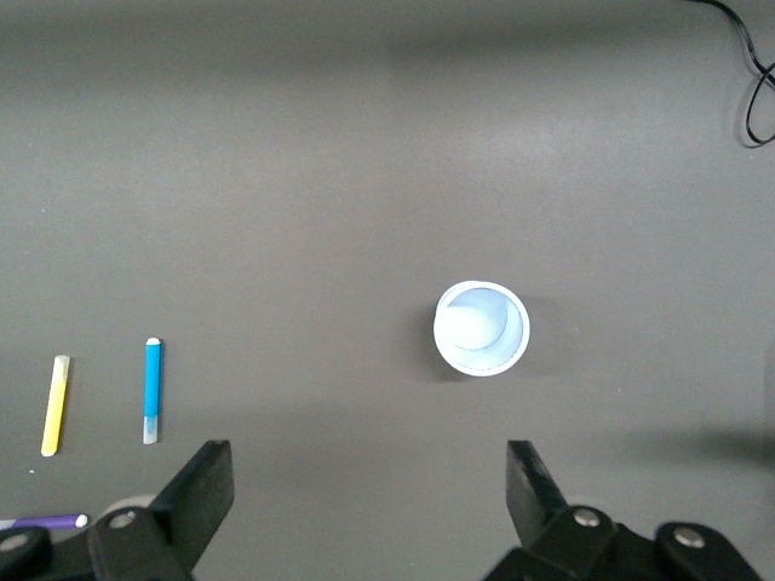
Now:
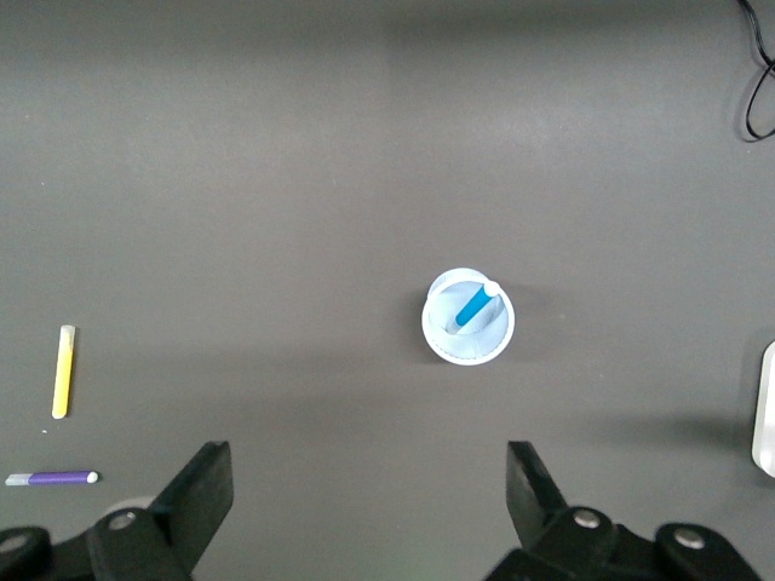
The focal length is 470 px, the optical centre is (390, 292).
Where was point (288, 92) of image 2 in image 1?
[292, 113]
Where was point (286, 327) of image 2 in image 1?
[291, 350]
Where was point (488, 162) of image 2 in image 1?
[493, 175]
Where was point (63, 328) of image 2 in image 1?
[57, 359]
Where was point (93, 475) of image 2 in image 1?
[83, 518]
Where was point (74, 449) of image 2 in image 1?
[63, 490]
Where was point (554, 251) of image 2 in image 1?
[563, 262]
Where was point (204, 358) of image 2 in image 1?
[204, 386]
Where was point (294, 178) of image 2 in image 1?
[298, 197]
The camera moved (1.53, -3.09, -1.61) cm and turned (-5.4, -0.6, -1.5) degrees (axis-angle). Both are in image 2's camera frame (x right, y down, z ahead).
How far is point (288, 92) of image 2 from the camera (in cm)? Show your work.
In image 1: (292, 113)
Lens distortion: small
Corrected for the turn = (292, 113) rotated by (5.4, 0.6, 1.5) degrees = (299, 58)
Parallax in y = 58 - 92 = -34 px
Pixels from centre = 58 - 292 = -234 px
Depth = (focal length * move down - pixels from centre * move ahead) / parallax = (470 * (-3.09) - (-234) * (-1.61)) / (-34) = (-1452.3 - 376.74) / (-34) = -1829.04 / (-34) = 53.8 cm
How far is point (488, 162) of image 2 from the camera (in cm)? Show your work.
In image 1: (493, 175)
Lens distortion: small
Corrected for the turn = (493, 175) rotated by (5.4, 0.6, 1.5) degrees = (505, 129)
Parallax in y = 129 - 162 = -33 px
Pixels from centre = 129 - 292 = -163 px
Depth = (focal length * move down - pixels from centre * move ahead) / parallax = (470 * (-3.09) - (-163) * (-1.61)) / (-33) = (-1452.3 - 262.43) / (-33) = -1714.73 / (-33) = 52.0 cm
